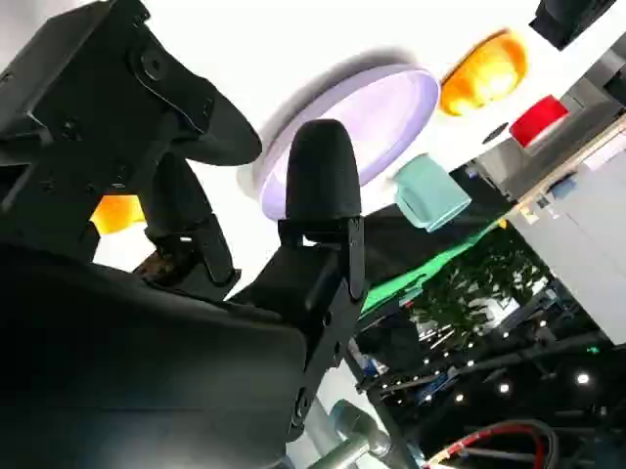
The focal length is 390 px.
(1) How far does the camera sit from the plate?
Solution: around 35.7cm
